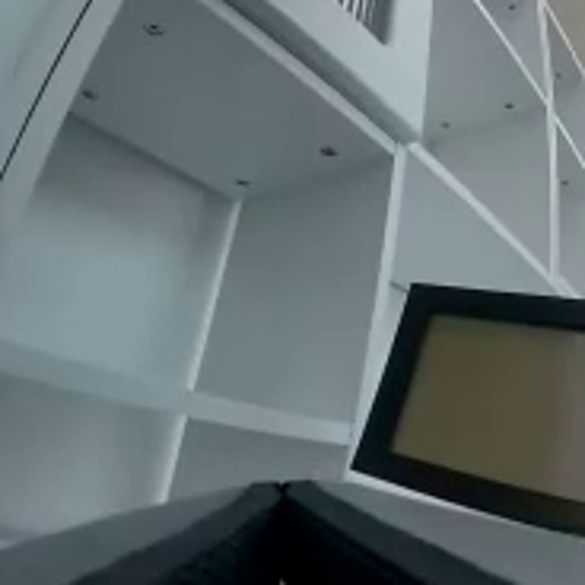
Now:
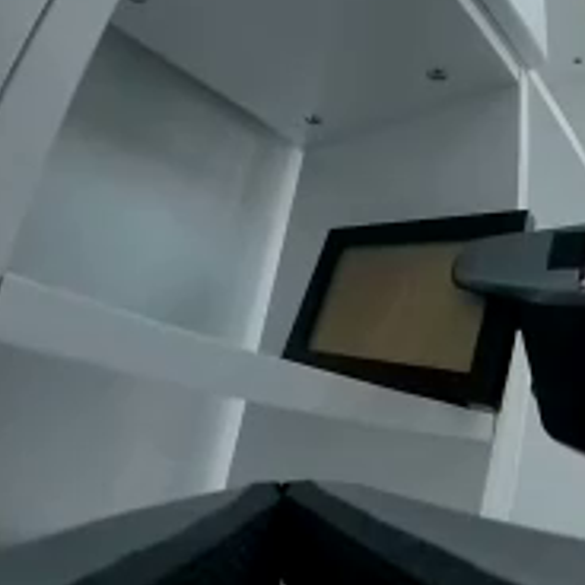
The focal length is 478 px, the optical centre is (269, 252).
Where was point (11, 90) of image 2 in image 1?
out of view
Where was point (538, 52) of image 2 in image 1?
[412, 130]
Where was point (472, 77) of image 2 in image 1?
[357, 153]
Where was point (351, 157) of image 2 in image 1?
[272, 215]
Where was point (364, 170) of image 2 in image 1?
[281, 225]
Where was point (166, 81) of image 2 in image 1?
[121, 155]
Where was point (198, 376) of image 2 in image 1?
[92, 389]
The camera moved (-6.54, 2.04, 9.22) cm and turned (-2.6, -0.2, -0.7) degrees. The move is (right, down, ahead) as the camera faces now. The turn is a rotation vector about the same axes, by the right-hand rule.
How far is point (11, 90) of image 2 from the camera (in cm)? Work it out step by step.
Same point in image 1: out of view, so can't triangulate
Depth by eye ≈ 10.3 cm
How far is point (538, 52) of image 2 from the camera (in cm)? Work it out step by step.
Same point in image 1: (412, 130)
Lens distortion: too large to triangulate
Depth by eye ≈ 30.4 cm
